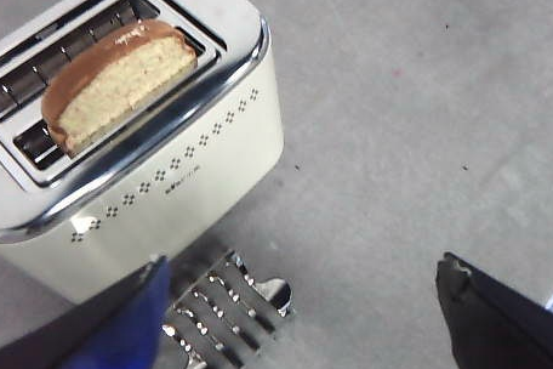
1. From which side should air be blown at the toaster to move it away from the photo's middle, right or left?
right
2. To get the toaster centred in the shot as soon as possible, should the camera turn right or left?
left
